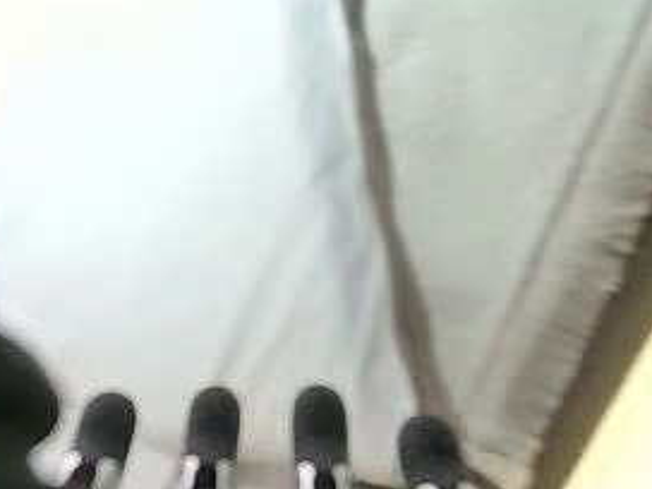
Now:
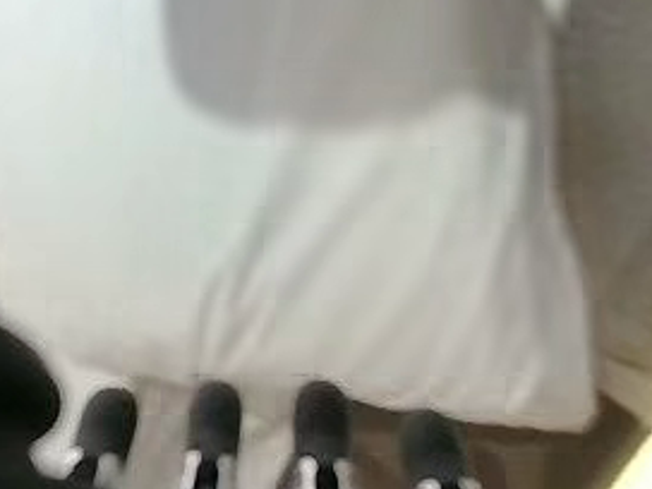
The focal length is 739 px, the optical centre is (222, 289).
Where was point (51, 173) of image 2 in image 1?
[119, 366]
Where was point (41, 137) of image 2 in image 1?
[115, 345]
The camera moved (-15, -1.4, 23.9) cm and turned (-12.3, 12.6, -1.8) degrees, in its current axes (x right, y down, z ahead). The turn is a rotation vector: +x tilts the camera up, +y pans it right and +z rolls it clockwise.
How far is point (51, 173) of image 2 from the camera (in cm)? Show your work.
Same point in image 1: (119, 366)
Lens distortion: small
With the camera's turn undone = (119, 366) rotated by (12.3, -12.6, 1.8) degrees = (-56, 200)
Disparity in x = -56 − 51 = -107 px
Pixels from centre = -56 − 222 = -278 px
Depth = (focal length × move right − pixels from centre × move ahead) ÷ disparity = (739 × (-15) − (-278) × 23.9) ÷ (-107) = (-11085 − (-6644.2)) ÷ (-107) = -4440.8 ÷ (-107) = 41.5 cm
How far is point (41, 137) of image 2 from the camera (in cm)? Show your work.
Same point in image 1: (115, 345)
Lens distortion: small
With the camera's turn undone = (115, 345) rotated by (12.3, -12.6, 1.8) degrees = (-61, 177)
Disparity in x = -61 − 41 = -102 px
Pixels from centre = -61 − 222 = -283 px
Depth = (focal length × move right − pixels from centre × move ahead) ÷ disparity = (739 × (-15) − (-283) × 23.9) ÷ (-102) = (-11085 − (-6763.7)) ÷ (-102) = -4321.3 ÷ (-102) = 42.4 cm
